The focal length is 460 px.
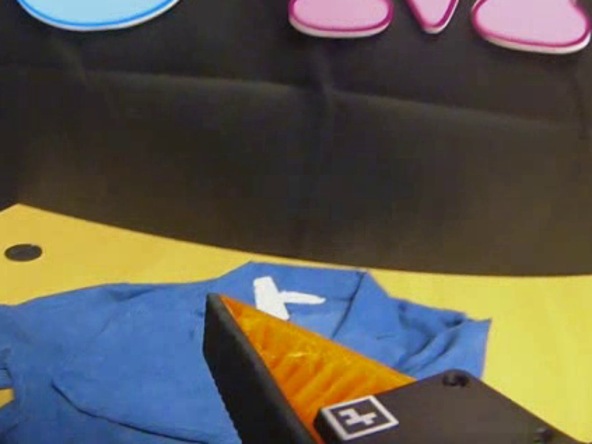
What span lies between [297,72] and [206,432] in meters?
0.416

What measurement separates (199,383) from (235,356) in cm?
27.7

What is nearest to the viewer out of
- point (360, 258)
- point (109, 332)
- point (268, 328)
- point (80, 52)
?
point (268, 328)

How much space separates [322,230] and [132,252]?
26.2 centimetres

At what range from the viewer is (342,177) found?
55.4 centimetres

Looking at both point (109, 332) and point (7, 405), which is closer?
point (7, 405)

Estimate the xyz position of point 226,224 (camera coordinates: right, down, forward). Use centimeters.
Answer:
(-9.7, 0.4, 62.2)

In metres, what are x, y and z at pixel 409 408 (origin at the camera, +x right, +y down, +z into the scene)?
(0.031, 0.048, 0.093)

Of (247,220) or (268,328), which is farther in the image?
(247,220)

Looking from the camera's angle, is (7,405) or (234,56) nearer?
(7,405)

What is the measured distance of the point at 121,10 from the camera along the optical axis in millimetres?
461

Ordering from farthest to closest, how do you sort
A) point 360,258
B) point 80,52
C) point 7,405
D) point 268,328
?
point 360,258 > point 80,52 > point 7,405 > point 268,328

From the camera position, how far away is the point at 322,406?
10.1 cm

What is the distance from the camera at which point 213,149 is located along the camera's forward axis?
1.833ft

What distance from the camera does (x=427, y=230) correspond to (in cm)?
57.6

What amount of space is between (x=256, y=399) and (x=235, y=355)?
22 millimetres

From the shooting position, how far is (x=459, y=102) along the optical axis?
483 mm

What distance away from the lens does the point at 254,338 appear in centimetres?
13.3

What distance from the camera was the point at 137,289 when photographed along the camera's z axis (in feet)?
1.637

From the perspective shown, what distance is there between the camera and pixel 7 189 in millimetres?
649

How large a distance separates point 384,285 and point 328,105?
0.862ft

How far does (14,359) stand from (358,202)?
0.431 m

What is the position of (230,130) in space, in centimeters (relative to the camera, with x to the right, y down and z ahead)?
(-8.0, -12.6, 54.1)
